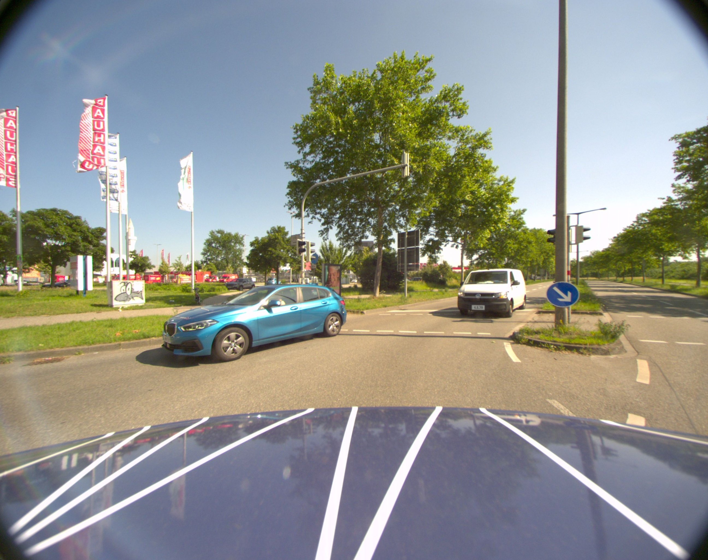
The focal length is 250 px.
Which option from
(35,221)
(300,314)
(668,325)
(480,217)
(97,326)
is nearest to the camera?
(300,314)

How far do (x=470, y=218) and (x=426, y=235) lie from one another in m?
5.70

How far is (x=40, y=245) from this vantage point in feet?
80.9

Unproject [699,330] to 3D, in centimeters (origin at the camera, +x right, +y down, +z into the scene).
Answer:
(1053, 147, 761)

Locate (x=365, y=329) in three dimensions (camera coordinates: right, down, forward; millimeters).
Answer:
(358, 1569, 8469)

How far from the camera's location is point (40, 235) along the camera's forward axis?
77.9 feet

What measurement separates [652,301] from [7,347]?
29.4 m

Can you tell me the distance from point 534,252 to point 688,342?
157 feet

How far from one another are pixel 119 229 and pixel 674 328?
29.6 m

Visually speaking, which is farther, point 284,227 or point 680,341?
point 284,227

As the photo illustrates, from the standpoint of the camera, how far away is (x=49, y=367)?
16.1 feet

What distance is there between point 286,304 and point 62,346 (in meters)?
4.97

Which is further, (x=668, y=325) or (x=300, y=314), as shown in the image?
(x=668, y=325)

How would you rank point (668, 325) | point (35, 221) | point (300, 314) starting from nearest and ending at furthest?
point (300, 314) < point (668, 325) < point (35, 221)

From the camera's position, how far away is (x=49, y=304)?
11561 mm

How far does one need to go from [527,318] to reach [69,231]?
3871cm

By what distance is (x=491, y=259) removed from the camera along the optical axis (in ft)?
130

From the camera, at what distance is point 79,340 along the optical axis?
5.99 m

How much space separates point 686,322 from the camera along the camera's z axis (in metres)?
8.98

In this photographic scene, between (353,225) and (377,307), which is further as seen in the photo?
(353,225)

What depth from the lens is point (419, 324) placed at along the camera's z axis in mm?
9025

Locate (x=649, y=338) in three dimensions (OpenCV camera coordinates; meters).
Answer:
(8.02, 1.50, 6.79)

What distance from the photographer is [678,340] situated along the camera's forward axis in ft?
21.6
